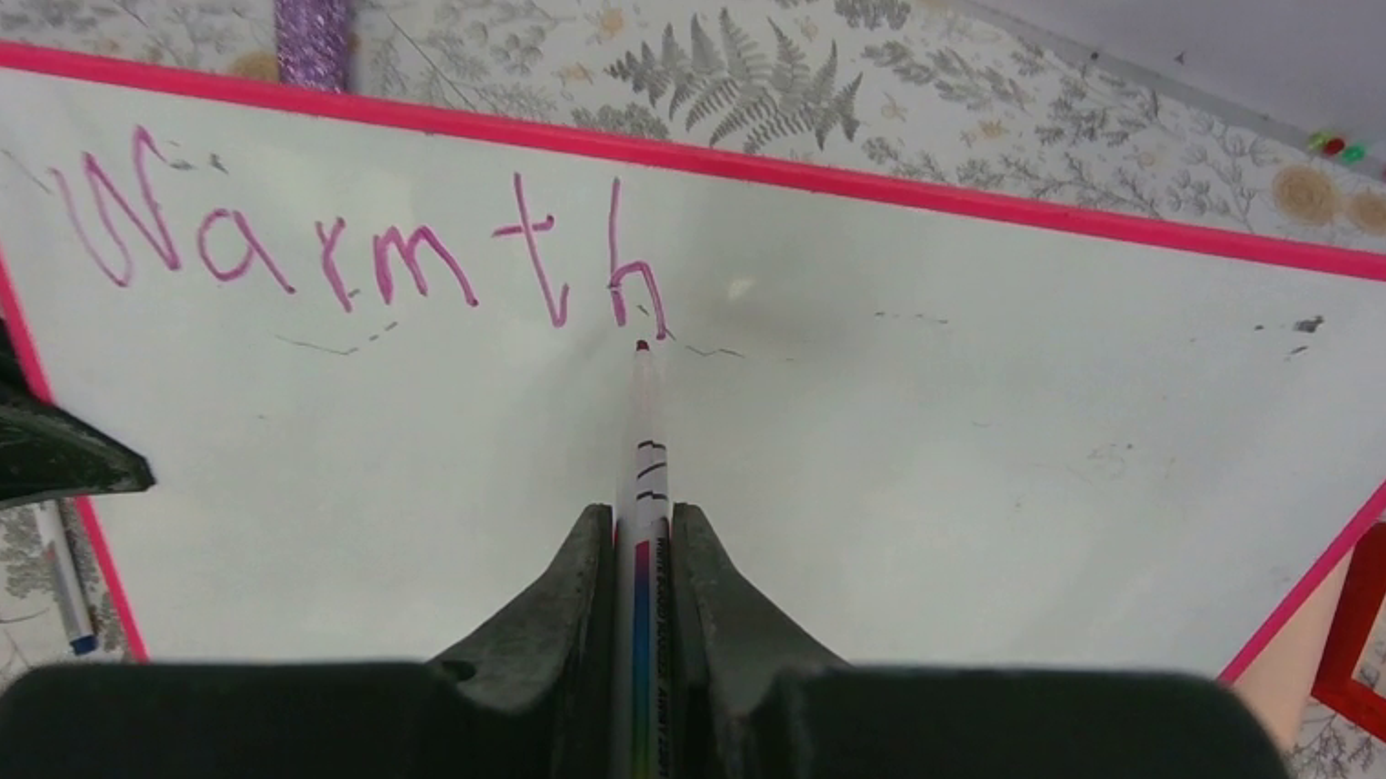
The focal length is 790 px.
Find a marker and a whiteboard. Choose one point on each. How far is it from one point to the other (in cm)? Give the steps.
Marker: at (50, 527), depth ≈ 39.6 cm
Whiteboard: at (1041, 426), depth ≈ 22.7 cm
Difference in the image plane ≈ 42.0 cm
Depth difference = 39.6 - 22.7 = 16.9 cm
Straight-line distance = √(difference in the image plane² + depth difference²) = √(42.0² + 16.9²) = 45.3 cm
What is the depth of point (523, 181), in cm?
21.0
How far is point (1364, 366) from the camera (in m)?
0.204
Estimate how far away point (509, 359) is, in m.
0.240
